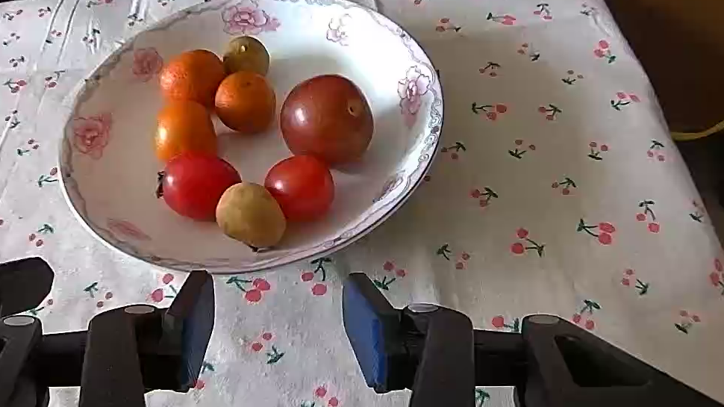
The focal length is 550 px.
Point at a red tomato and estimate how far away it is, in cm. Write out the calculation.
Position in the image: (299, 182)
Endpoints: (284, 159), (322, 214)
Apparent span = √((322 − 284)² + (214 − 159)²) = 67 px
Real span ≈ 2.8 cm
Distance from the camera = focal length × real span ÷ apparent span = 550 × 2.8 ÷ 67 = 23.0 cm
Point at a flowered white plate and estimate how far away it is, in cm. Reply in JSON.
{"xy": [312, 33], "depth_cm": 30.9}
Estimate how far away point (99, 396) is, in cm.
6.6
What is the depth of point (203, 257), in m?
0.23
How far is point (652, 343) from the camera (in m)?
0.18
